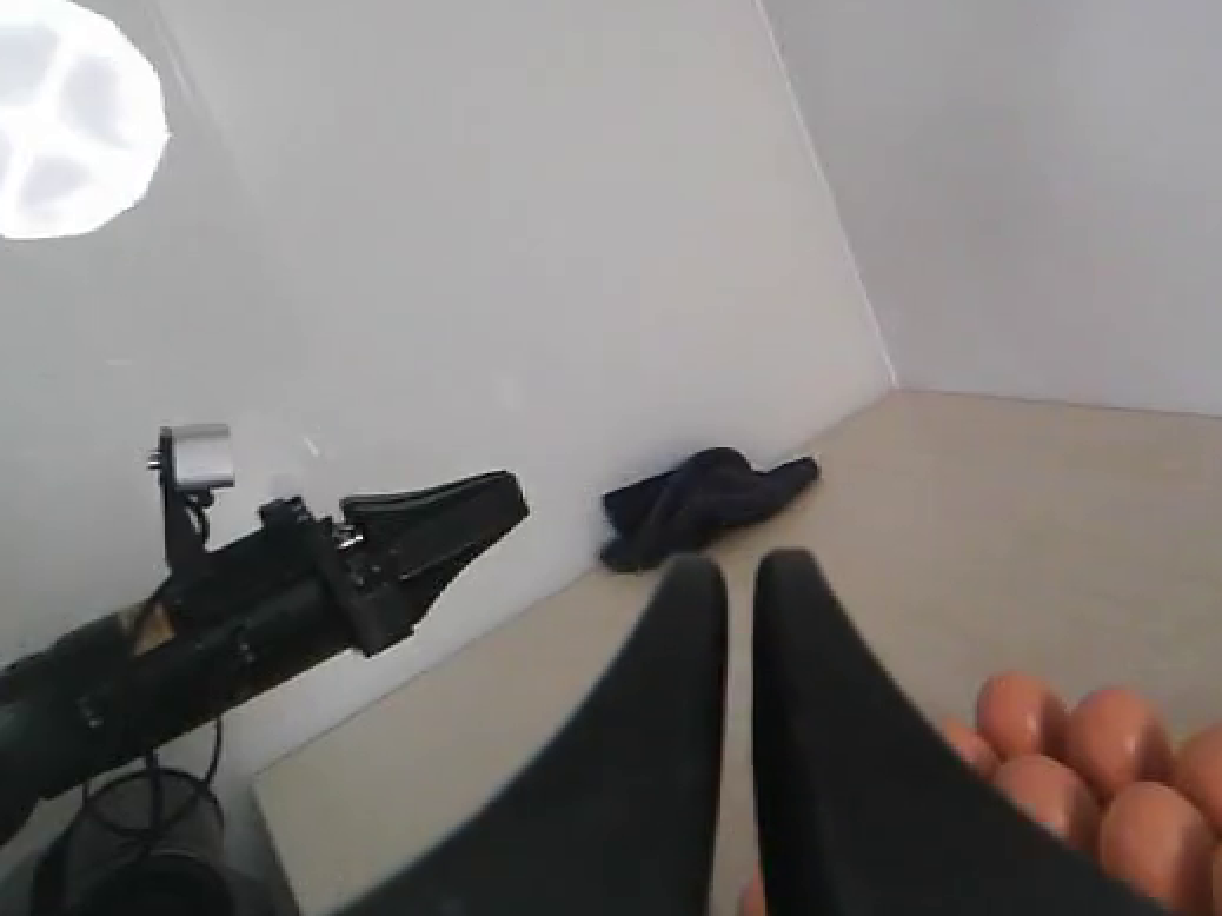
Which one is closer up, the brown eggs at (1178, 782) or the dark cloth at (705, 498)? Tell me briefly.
The brown eggs, it seems.
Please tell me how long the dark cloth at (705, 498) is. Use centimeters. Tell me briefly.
Probably 19.3 centimetres.
